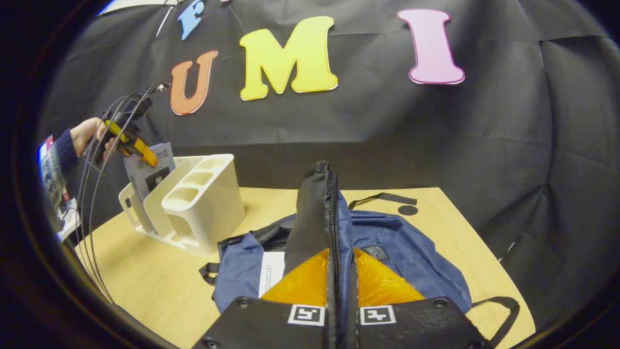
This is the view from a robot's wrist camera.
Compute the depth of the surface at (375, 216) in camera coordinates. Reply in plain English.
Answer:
Measured from the camera, the surface at (375, 216) is 402 millimetres away.
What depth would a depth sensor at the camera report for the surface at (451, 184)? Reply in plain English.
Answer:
Relative to the camera, the surface at (451, 184) sits at a depth of 566 millimetres.
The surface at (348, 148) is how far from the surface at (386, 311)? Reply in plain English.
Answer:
As the crow flies, the surface at (386, 311) to the surface at (348, 148) is 583 millimetres.
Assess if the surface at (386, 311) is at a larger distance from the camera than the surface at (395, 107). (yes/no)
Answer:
no
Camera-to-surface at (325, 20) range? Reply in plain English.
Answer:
Looking through the camera, the surface at (325, 20) is about 510 millimetres away.
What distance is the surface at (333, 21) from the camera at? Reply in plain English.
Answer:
The surface at (333, 21) lies at roughly 504 millimetres from the camera.
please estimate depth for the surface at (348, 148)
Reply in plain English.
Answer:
The scene depth at the surface at (348, 148) is 617 millimetres.
